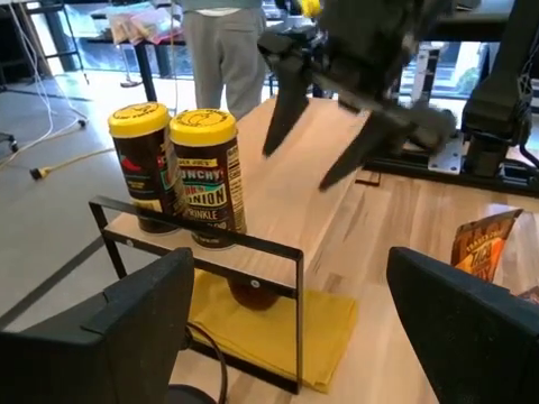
Right or left — which way should the gripper go to back away from the yellow-lidded spice jar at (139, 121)?
a: right
b: left
Answer: a: right
The yellow-lidded spice jar is where the yellow cloth at (254, 334) has to end up. Which way does it move, left or right?
a: right
b: left
Answer: b: left
For reaching the yellow-lidded spice jar, does the yellow cloth at (254, 334) go up or down in the picture?
a: up
b: down
Answer: a: up
depth relative to the camera, the yellow-lidded spice jar vs the yellow cloth at (254, 334): farther or closer?
a: closer
b: farther
Answer: a: closer
